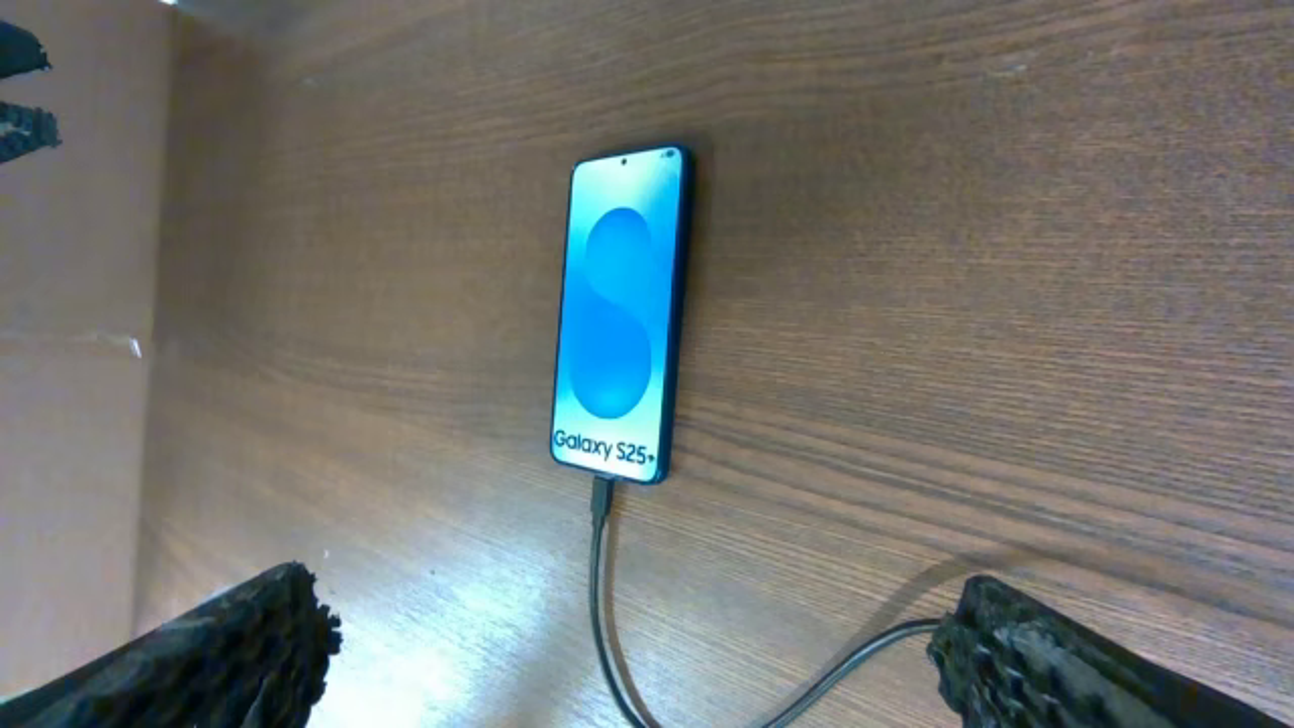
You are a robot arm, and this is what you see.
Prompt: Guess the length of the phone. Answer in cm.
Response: Roughly 15.6cm at its longest.

